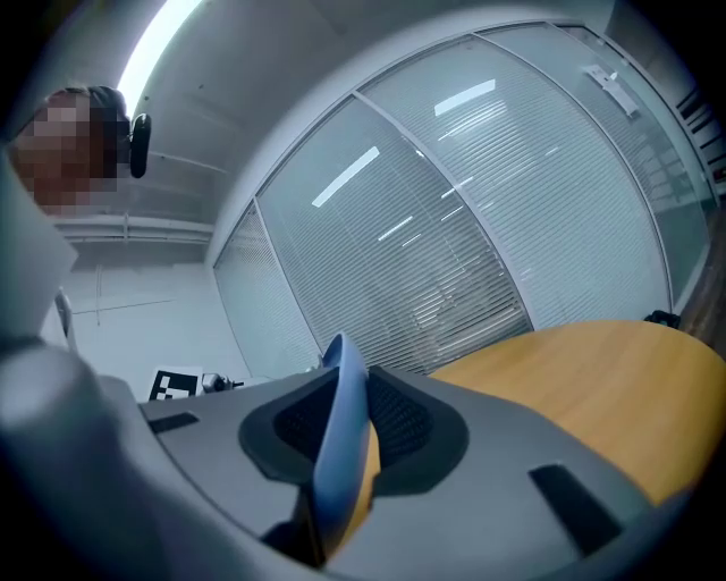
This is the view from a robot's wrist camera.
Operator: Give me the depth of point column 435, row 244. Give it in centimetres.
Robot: 72.0 centimetres
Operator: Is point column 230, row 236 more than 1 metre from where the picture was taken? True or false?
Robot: true
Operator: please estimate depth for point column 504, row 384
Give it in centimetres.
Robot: 36.8 centimetres
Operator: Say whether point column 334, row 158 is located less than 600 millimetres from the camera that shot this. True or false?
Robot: false
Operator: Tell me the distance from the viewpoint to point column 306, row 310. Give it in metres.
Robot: 1.051 metres
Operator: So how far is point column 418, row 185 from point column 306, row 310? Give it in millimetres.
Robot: 941 millimetres
